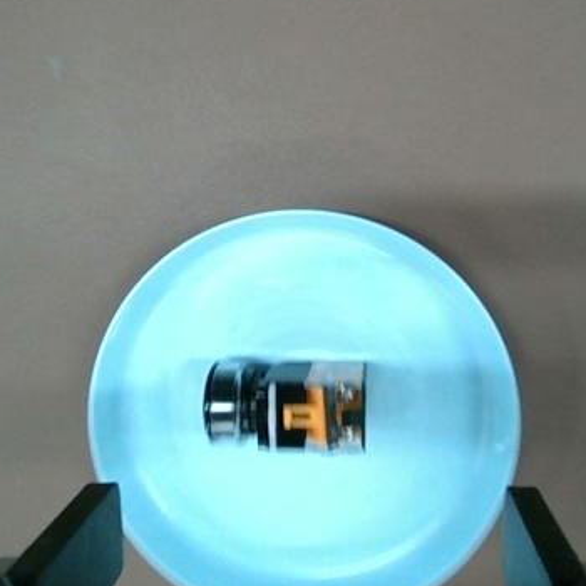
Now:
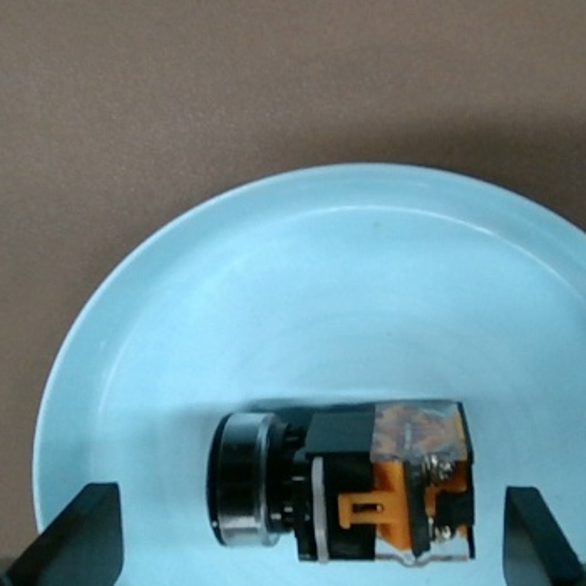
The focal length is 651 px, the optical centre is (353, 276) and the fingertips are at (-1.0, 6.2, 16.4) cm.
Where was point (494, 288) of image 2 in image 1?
[390, 291]
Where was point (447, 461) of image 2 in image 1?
[350, 390]
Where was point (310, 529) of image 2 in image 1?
[266, 428]
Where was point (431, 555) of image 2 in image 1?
[338, 448]
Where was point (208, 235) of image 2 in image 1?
[210, 250]
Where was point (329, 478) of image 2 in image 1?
[279, 396]
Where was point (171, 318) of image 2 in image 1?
[184, 301]
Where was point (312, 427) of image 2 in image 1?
[270, 371]
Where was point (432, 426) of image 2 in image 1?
[346, 372]
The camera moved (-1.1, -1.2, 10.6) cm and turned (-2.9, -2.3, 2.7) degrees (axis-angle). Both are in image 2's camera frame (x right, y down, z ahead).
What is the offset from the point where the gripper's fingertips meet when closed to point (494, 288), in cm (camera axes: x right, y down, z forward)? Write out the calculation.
Same point in image 1: (390, 291)
Lens distortion: small
Without the rotation = (390, 291) rotated by (2.9, 2.3, -2.7) degrees = (416, 256)
Parallax in x = 416 − 494 = -78 px
Pixels from centre = 416 − 353 = 63 px
Depth = (focal length × move right − pixels from centre × move ahead) ÷ parallax = (651 × (-1.1) − 63 × 10.6) ÷ (-78) = (-716.1 − 667.8) ÷ (-78) = -1383.9 ÷ (-78) = 17.7 cm
Right of the camera = (x − centre x) × depth ÷ focal length = (494 − 353) × 17.7 ÷ 651 = 3.8 cm
Down from the camera = (y − centre y) × depth ÷ focal length = (288 − 276) × 17.7 ÷ 651 = 0.3 cm
From the fingertips = (right, down, depth) − fingertips = (3.8, 0.3, 17.7) − (-1.0, 6.2, 16.4) = (4.8, -5.9, 1.3) cm
Between the fingers? no
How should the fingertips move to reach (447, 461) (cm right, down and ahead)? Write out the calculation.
Same point in image 1: (350, 390)
Lens distortion: small
Without the rotation = (350, 390) rotated by (2.9, 2.3, -2.7) degrees = (381, 356)
Parallax in y = 356 − 461 = -105 px
Pixels from centre = 356 − 276 = 80 px
Depth = (focal length × move down − pixels from centre × move ahead) ÷ parallax = (651 × (-1.2) − 80 × 10.6) ÷ (-105) = (-781.2 − 848) ÷ (-105) = -1629.2 ÷ (-105) = 15.5 cm
Right of the camera = (x − centre x) × depth ÷ focal length = (447 − 353) × 15.5 ÷ 651 = 2.2 cm
Down from the camera = (y − centre y) × depth ÷ focal length = (461 − 276) × 15.5 ÷ 651 = 4.4 cm
From the fingertips = (right, down, depth) − fingertips = (2.2, 4.4, 15.5) − (-1.0, 6.2, 16.4) = (3.2, -1.8, -0.9) cm
Between the fingers? no
